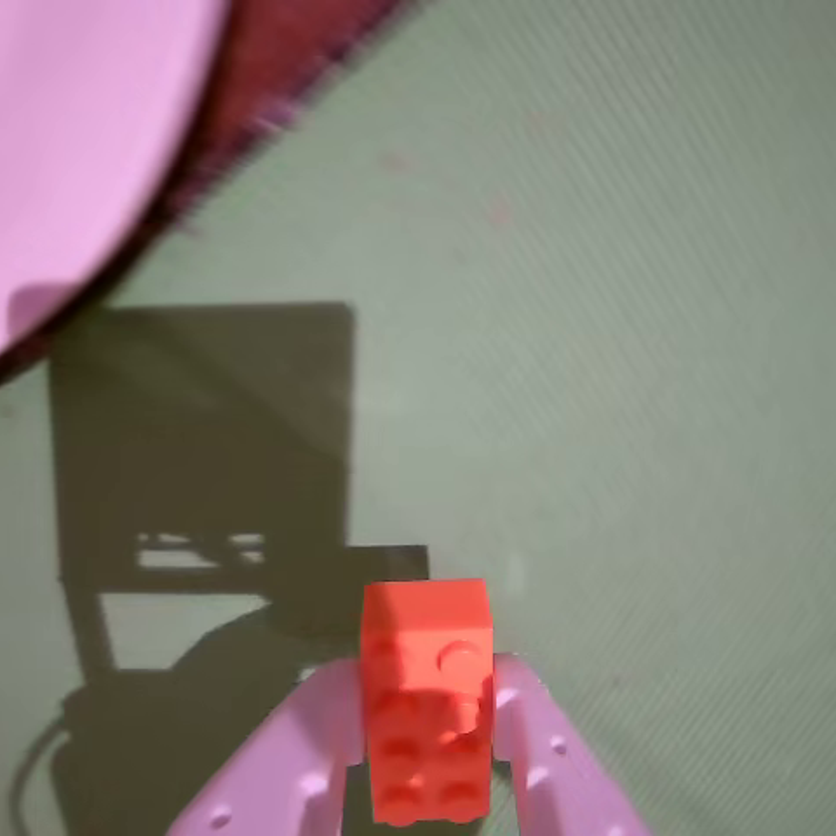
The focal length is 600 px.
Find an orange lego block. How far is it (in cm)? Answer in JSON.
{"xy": [425, 627], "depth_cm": 9.9}
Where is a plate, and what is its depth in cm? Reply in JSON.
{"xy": [46, 112], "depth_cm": 11.3}
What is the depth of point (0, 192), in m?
0.113
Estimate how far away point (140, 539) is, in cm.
13.5
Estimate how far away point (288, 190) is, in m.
0.121
